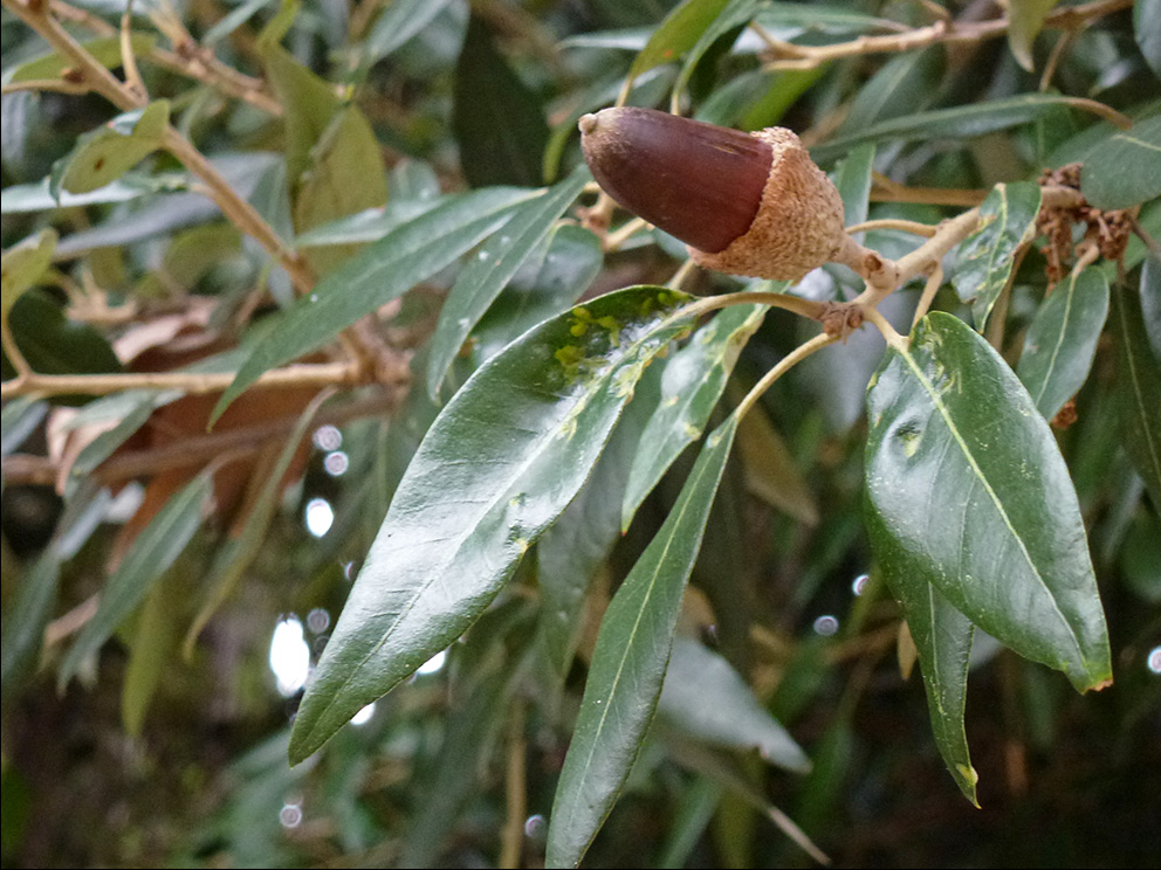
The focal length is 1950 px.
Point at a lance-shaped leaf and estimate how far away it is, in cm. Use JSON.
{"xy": [486, 492], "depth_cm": 20.0}
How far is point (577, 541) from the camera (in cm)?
26.0
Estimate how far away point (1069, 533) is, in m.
0.180
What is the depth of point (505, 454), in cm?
20.4
